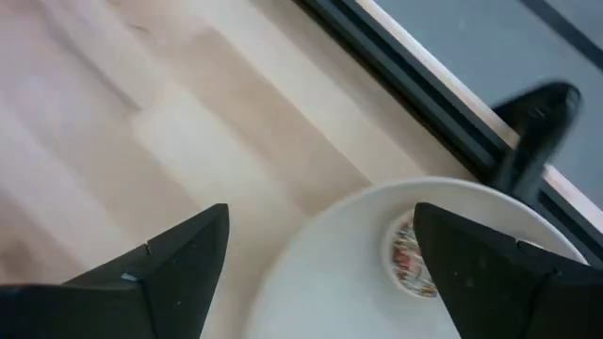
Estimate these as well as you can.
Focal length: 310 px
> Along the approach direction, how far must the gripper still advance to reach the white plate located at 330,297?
approx. 4.2 cm
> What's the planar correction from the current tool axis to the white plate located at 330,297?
0.6 cm to the right and 7.5 cm down
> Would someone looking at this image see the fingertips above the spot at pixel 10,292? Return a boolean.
true
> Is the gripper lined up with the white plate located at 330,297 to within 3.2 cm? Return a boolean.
false
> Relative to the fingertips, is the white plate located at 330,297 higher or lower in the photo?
lower
